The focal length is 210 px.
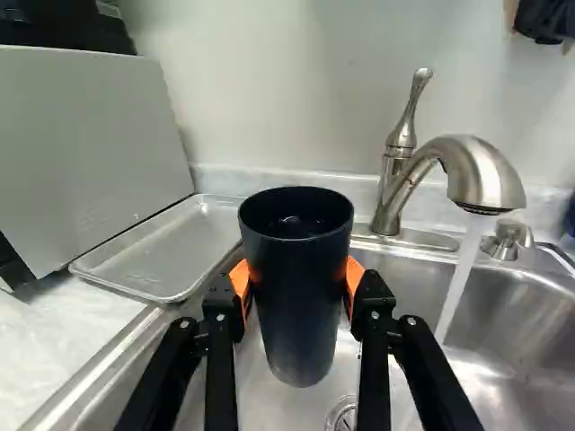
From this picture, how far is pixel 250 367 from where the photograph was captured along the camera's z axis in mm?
412

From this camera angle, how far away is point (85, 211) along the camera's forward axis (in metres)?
0.346

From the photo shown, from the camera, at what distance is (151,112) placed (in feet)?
1.403

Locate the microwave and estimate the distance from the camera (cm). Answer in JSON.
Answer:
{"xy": [90, 152], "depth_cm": 33.9}

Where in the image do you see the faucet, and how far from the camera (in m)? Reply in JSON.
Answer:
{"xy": [484, 179], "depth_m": 0.165}

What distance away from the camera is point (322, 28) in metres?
0.380

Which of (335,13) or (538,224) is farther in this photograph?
(538,224)

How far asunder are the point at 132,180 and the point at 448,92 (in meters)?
0.609

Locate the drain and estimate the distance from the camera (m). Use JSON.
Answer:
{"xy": [340, 414], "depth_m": 0.358}

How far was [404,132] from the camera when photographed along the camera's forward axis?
33.1cm

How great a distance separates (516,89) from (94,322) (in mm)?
729

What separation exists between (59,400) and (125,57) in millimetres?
501

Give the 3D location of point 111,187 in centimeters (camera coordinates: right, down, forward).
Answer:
(-33.0, -6.7, 37.9)

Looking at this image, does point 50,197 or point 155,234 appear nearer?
point 50,197

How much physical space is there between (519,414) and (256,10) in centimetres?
82.8

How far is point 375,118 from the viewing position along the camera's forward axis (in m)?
0.425

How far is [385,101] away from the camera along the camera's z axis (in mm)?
407

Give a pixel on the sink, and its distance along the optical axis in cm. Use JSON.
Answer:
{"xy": [408, 278], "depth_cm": 39.2}

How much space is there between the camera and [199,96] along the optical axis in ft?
1.667

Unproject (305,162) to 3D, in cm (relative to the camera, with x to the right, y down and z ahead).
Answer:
(2.4, -14.7, 51.0)

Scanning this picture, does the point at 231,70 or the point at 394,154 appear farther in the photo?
the point at 231,70
